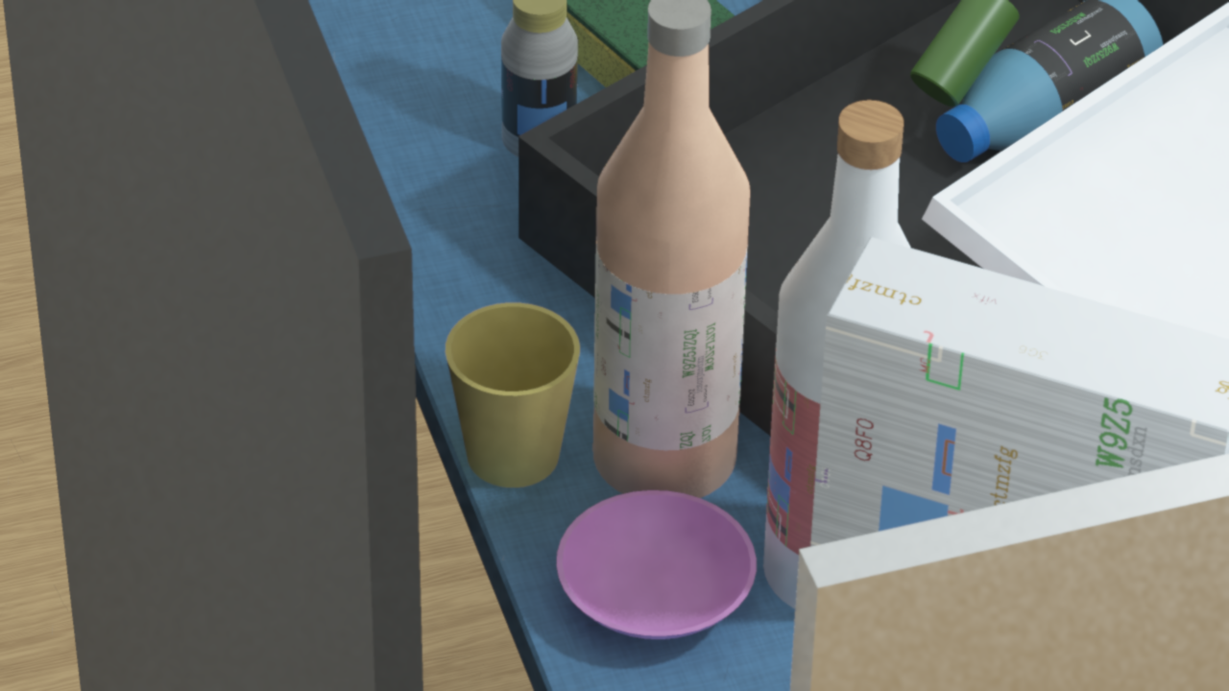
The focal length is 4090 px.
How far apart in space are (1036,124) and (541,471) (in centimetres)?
37.2

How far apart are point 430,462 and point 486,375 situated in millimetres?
1289

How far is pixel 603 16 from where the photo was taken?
2368 millimetres

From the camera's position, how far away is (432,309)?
7.359 ft

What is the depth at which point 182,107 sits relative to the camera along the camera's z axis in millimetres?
1832

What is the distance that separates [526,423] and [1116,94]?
359mm

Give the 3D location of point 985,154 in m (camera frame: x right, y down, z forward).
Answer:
(0.212, -0.109, 2.339)

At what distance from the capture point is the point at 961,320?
1.783 meters

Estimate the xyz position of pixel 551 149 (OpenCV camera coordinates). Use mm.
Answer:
(-34, -107, 2227)

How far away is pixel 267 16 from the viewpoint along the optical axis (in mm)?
1576

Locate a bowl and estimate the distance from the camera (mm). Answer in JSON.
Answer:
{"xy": [656, 563], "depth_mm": 2102}

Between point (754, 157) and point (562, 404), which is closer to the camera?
point (562, 404)

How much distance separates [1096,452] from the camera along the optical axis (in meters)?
1.774

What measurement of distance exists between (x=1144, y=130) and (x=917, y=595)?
2.320 ft

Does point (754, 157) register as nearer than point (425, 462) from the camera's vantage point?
Yes

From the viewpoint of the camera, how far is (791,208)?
230.3 cm

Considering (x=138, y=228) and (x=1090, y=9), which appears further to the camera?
(x=1090, y=9)

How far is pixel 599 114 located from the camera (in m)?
2.255

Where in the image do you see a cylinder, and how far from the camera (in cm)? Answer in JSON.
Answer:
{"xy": [963, 49], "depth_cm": 229.5}
